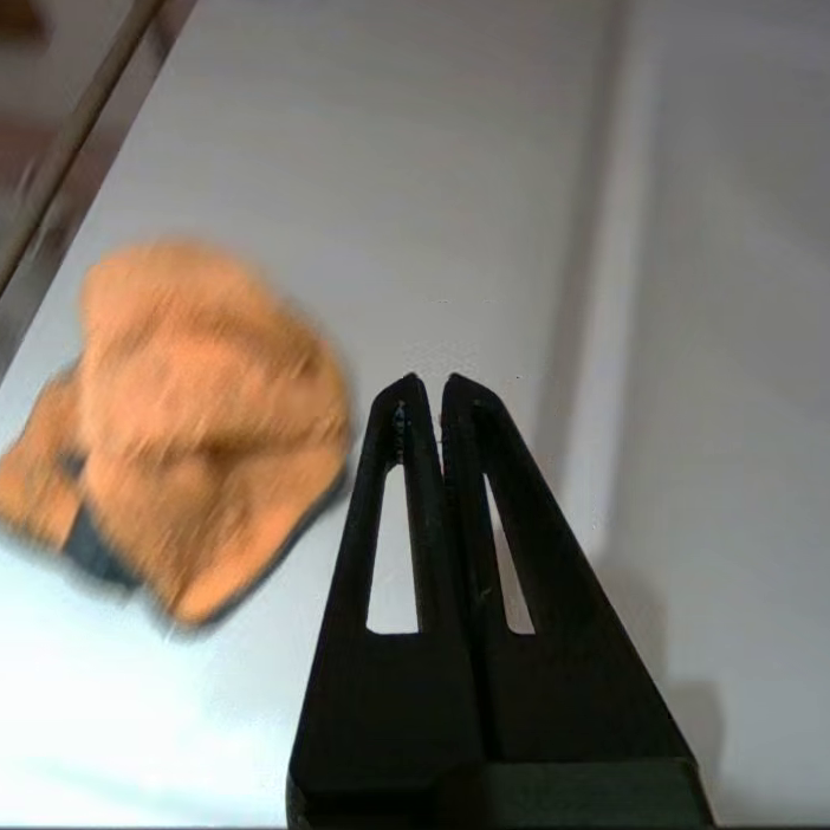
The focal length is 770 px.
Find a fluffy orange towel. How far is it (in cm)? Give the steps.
Position in the image: (183, 445)
Edges: (114, 555), (264, 285)
Span in pixels = √((264 − 114)² + (555 − 285)²) = 309 px
Real span ≈ 9.9 cm
Distance from the camera = focal length × real span ÷ span in pixels = 770 × 9.9 ÷ 309 = 24.7 cm
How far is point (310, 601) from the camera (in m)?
0.279
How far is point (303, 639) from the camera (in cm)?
27.3
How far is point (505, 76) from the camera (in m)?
0.399
